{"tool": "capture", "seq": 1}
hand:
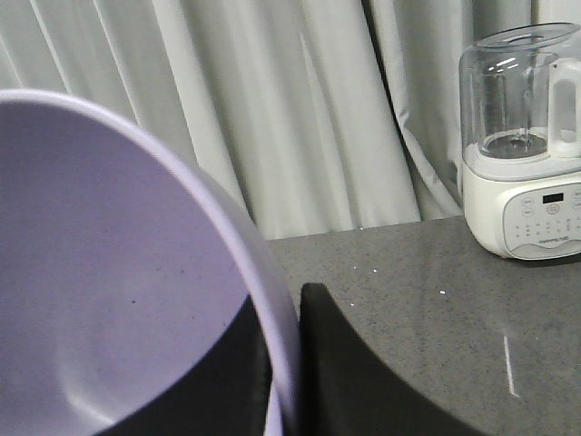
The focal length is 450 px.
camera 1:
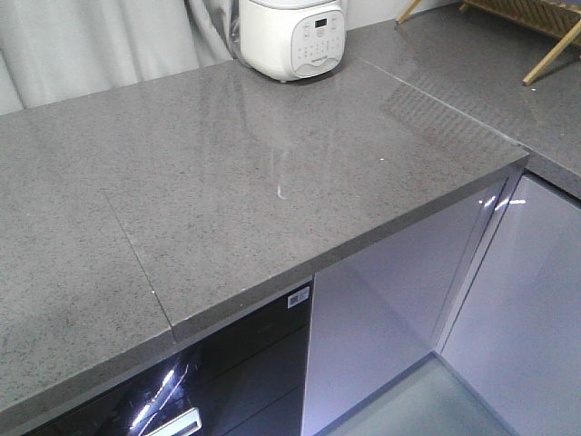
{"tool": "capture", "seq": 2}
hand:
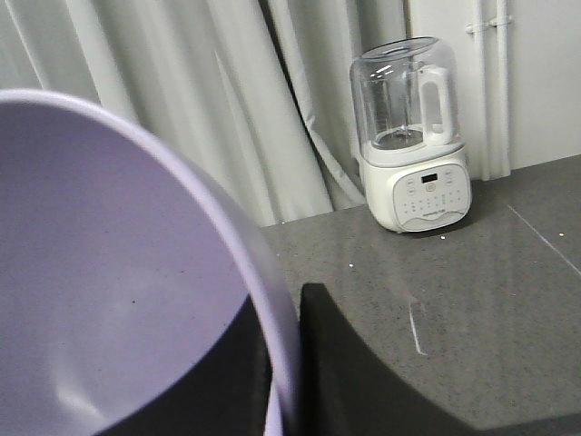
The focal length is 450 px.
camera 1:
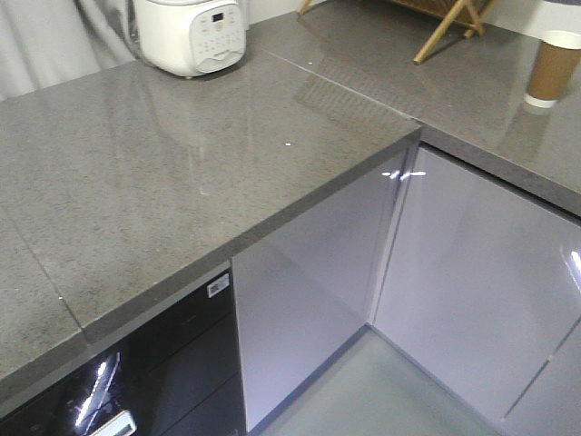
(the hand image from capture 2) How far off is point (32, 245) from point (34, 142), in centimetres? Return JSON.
{"answer_cm": 4.7}

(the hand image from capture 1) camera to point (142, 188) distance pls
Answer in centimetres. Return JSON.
{"answer_cm": 15.0}

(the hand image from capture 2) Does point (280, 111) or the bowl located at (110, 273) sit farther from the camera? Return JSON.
{"answer": "point (280, 111)"}

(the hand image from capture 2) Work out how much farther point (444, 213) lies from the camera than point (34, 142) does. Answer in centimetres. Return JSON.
{"answer_cm": 75.4}

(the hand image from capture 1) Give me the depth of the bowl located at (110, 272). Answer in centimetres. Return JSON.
{"answer_cm": 17.5}

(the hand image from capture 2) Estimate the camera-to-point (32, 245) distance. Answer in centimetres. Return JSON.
{"answer_cm": 16.5}

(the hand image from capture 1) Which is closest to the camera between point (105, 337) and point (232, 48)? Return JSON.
{"answer": "point (105, 337)"}

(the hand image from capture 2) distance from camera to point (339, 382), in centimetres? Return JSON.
{"answer_cm": 7.3}

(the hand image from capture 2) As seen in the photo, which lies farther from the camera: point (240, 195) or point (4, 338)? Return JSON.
{"answer": "point (240, 195)"}

